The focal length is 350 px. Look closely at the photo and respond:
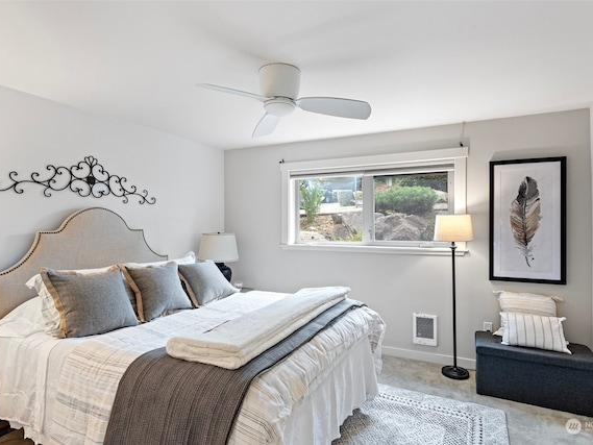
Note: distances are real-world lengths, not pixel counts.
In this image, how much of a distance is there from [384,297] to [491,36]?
2562mm

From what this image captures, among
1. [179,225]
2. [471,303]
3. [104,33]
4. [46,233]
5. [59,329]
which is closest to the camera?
[104,33]

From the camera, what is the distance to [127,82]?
2.40 metres

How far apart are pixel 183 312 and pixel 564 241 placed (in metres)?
3.17

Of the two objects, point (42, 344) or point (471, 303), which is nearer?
point (42, 344)

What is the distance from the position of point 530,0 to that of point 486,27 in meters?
0.22

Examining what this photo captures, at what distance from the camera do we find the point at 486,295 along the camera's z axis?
3170 millimetres

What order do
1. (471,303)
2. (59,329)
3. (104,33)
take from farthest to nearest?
(471,303), (59,329), (104,33)

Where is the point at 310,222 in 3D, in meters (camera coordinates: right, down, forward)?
(0.17, 0.00, 4.19)

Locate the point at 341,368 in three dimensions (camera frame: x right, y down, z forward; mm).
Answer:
(285, 921, 2178)

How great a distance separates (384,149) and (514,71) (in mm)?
1555

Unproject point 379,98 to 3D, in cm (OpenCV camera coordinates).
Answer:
(64, -95, 262)

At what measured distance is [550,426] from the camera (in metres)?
2.28

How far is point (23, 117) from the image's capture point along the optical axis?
2584 mm

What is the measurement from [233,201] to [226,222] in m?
0.30

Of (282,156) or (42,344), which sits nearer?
(42,344)

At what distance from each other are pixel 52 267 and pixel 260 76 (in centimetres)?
206

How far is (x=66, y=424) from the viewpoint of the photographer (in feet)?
5.88

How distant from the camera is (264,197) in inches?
169

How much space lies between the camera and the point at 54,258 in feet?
8.67

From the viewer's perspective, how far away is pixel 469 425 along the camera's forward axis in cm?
229

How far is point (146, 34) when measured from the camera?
179 cm
